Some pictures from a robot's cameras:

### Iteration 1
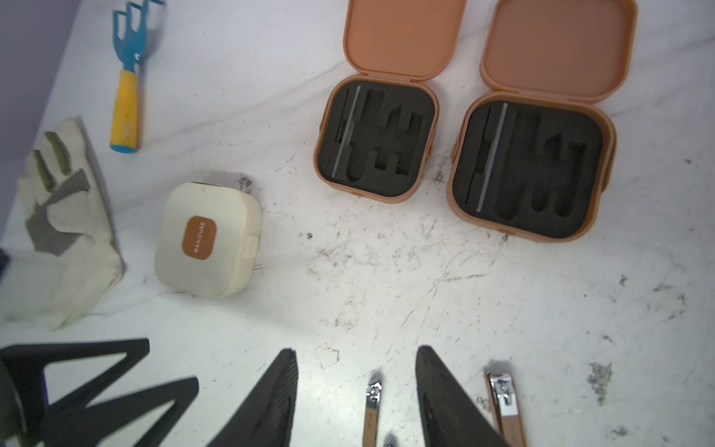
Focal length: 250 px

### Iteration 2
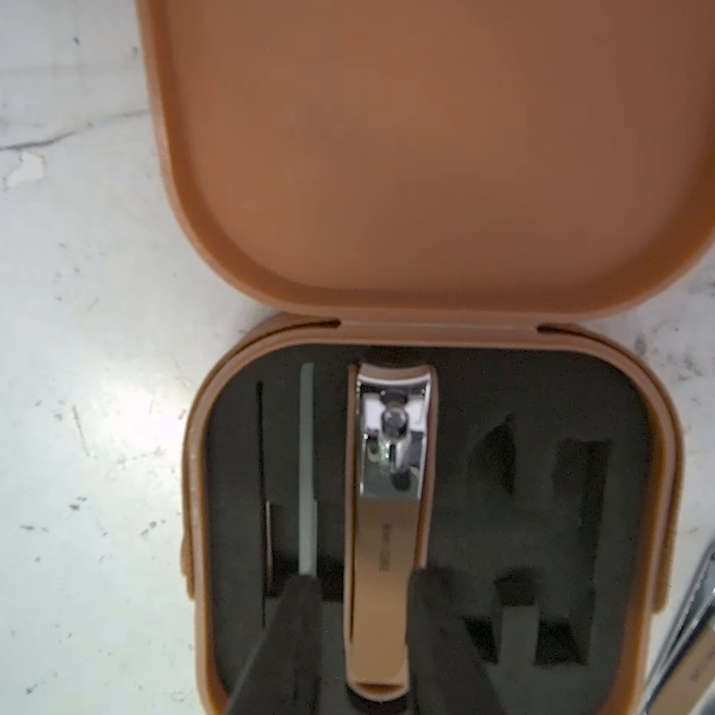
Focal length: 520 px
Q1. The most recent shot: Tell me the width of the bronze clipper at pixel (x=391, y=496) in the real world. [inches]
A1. 0.7 inches

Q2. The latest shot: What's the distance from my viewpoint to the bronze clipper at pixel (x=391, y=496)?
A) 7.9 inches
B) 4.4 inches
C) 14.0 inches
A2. B)

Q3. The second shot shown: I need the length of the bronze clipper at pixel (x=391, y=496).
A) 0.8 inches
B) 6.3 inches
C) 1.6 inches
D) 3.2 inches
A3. D)

